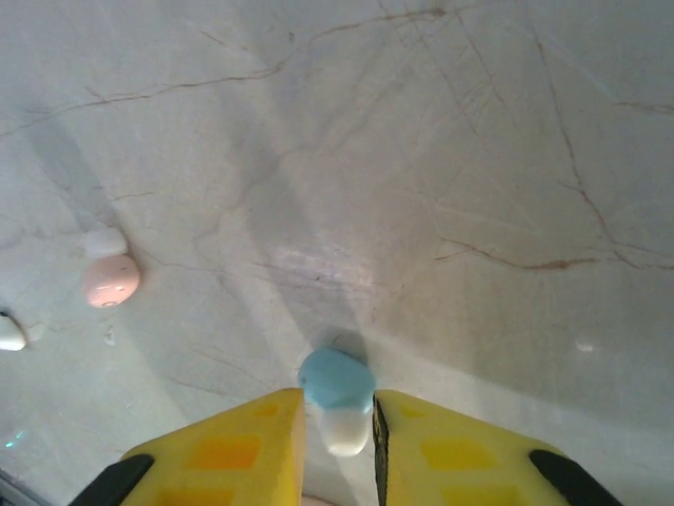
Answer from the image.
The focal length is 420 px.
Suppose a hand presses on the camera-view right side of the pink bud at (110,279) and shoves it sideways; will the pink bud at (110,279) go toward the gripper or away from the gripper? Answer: away from the gripper
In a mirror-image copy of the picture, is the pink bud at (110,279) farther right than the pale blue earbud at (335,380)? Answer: yes
